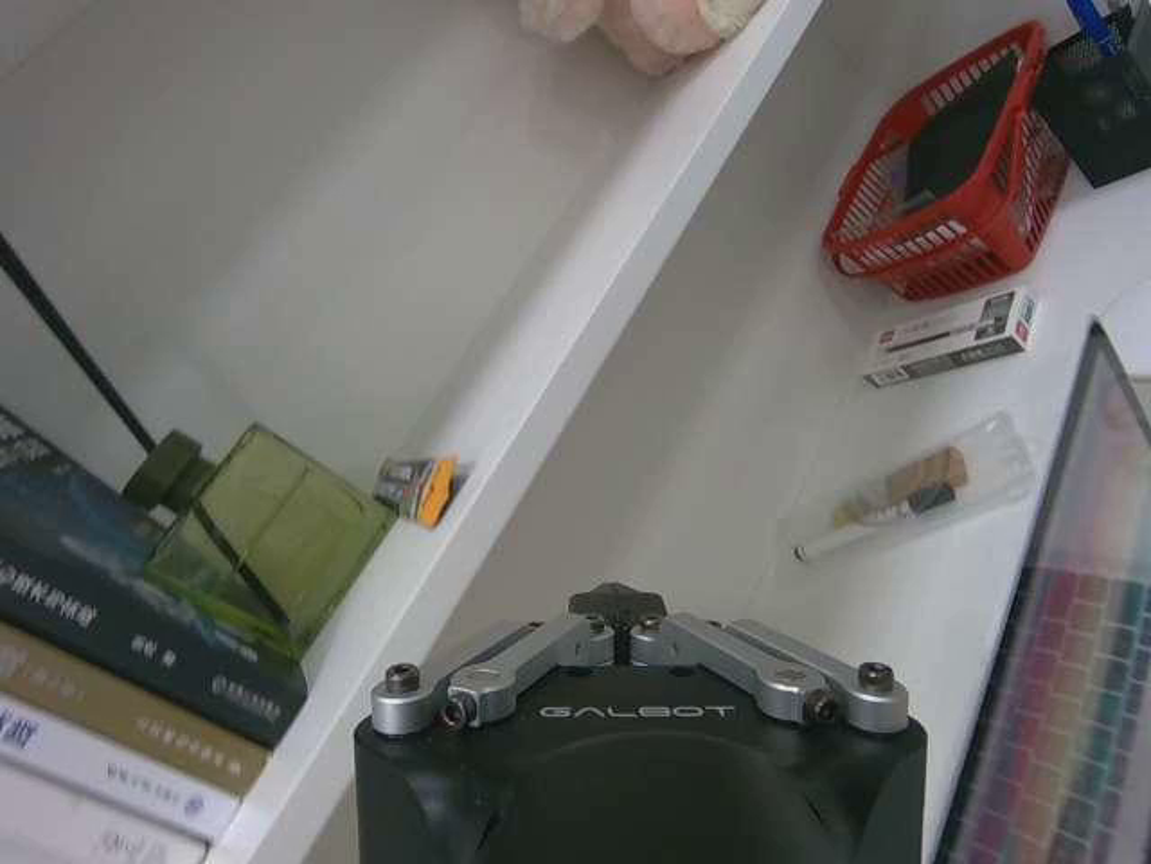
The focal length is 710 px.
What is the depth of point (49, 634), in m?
0.253
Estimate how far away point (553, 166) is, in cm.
60.2
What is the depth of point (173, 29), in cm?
50.1
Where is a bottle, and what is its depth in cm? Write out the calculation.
Pixel: (281, 562)
Opposite edges: (146, 463), (344, 593)
Size in pixels = sqrt((344 - 146)**2 + (593 - 463)**2) = 237 px
Real size ~ 12.2 cm
Depth = focal length * real size / size in pixels = 710 * 12.2 / 237 = 36.5 cm
